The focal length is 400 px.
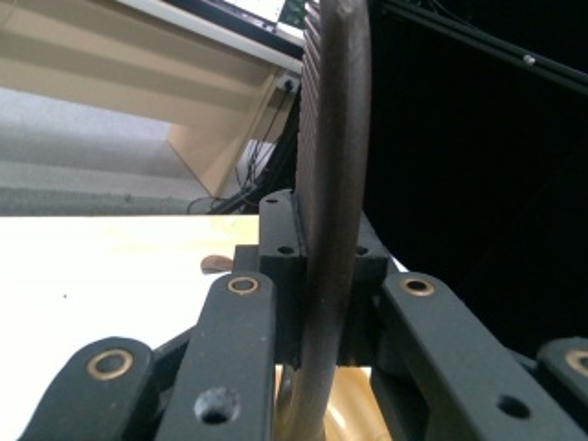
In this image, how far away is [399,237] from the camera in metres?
1.263

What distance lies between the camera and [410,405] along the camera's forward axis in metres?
0.074

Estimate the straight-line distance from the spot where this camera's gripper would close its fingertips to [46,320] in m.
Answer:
0.180

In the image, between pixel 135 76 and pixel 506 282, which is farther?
pixel 135 76

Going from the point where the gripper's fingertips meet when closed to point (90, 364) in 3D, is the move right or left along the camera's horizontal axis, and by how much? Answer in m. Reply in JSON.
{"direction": "left", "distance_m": 0.031}

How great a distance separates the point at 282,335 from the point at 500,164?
112.8cm

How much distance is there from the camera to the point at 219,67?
150.5cm

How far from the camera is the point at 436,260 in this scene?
1188 millimetres

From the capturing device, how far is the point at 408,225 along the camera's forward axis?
124.0 centimetres

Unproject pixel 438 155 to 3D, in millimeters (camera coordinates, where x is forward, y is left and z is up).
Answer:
(1173, -410, 187)

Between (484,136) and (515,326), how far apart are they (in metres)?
0.497

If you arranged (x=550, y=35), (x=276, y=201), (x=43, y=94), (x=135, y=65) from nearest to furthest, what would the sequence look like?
(x=276, y=201)
(x=550, y=35)
(x=43, y=94)
(x=135, y=65)

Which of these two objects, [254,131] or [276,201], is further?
[254,131]

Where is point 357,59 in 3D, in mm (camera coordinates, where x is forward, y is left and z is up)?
(65, -10, 26)

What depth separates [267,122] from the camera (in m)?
1.773

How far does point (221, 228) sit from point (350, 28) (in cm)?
37.1

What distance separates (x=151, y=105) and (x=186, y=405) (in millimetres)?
1552

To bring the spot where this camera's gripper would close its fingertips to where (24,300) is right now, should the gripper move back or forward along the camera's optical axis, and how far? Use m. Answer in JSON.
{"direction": "forward", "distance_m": 0.105}

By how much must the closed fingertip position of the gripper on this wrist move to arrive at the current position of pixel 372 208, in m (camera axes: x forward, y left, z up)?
(1.208, -0.250, 0.046)

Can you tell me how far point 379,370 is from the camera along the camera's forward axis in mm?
84

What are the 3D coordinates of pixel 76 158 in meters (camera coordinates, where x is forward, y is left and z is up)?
(1.604, 0.914, 0.259)

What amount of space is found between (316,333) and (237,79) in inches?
64.40

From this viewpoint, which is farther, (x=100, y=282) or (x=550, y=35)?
(x=550, y=35)

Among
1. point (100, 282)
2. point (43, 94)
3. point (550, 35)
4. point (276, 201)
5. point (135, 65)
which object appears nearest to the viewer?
point (276, 201)

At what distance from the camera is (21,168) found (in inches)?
54.73

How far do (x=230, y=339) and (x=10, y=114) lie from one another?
6.722 ft

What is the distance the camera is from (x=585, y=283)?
0.965 m
